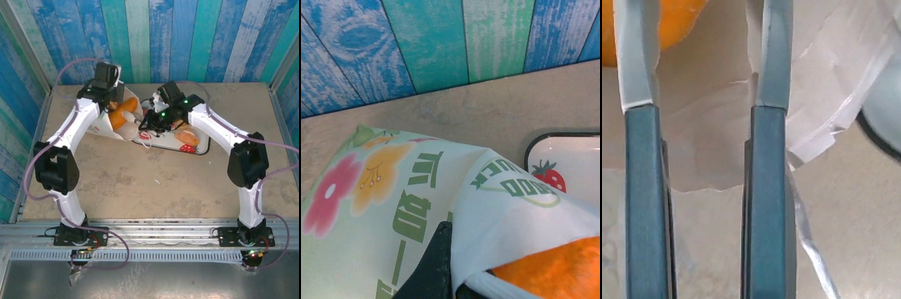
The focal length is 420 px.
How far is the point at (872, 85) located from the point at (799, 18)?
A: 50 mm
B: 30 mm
A: 50 mm

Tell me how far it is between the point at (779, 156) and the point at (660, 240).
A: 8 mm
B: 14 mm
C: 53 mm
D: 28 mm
D: 28 mm

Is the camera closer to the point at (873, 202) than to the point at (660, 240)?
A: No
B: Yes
A: No

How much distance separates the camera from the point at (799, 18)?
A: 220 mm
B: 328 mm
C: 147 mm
A: 220 mm

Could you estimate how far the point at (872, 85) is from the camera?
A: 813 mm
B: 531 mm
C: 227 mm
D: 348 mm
C: 227 mm

